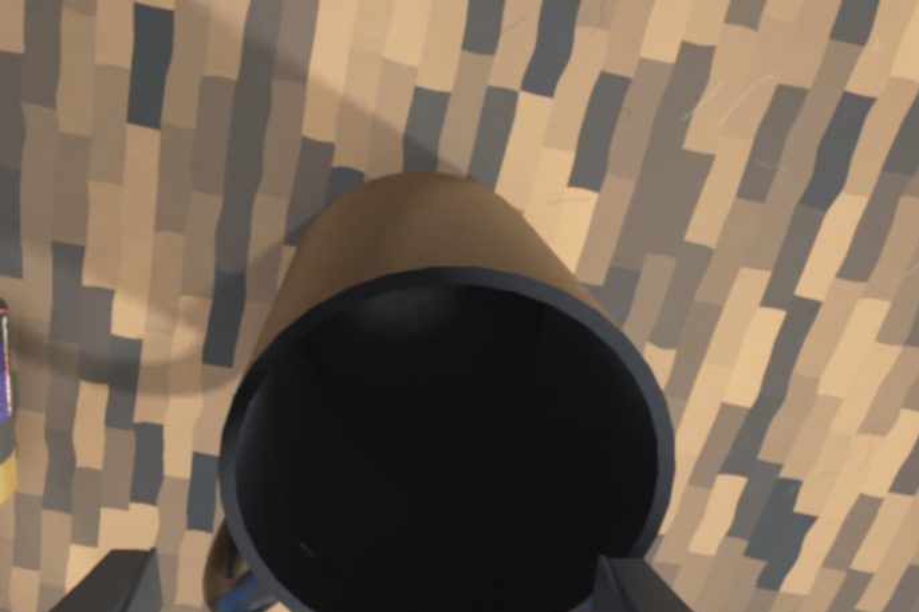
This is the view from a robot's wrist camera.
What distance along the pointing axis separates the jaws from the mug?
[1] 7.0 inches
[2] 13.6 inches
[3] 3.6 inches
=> 3
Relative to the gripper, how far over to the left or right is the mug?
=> 0.7 inches to the right
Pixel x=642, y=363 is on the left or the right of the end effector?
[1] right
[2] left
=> 1
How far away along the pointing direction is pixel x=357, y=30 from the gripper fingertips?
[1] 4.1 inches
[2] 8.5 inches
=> 1
